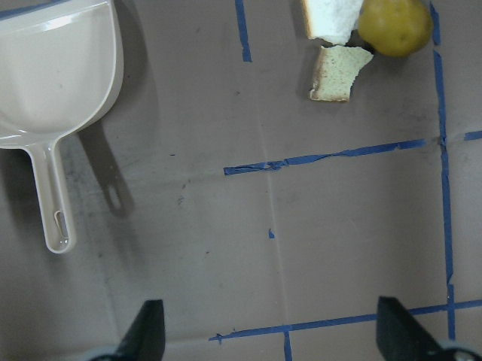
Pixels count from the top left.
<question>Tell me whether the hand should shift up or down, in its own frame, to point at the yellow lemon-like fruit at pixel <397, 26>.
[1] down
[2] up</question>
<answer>2</answer>
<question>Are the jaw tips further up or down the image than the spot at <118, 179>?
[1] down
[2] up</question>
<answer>1</answer>
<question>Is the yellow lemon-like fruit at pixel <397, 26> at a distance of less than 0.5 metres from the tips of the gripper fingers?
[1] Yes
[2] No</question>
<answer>1</answer>
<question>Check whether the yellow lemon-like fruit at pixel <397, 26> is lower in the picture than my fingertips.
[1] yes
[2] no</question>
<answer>2</answer>
